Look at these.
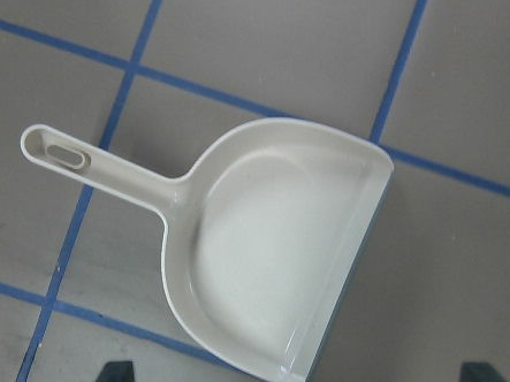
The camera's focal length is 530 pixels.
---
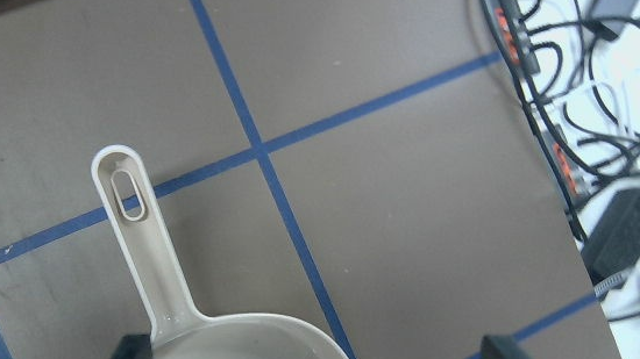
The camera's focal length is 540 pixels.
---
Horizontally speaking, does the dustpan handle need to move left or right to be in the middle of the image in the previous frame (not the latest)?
Right.
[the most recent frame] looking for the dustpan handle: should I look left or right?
Left.
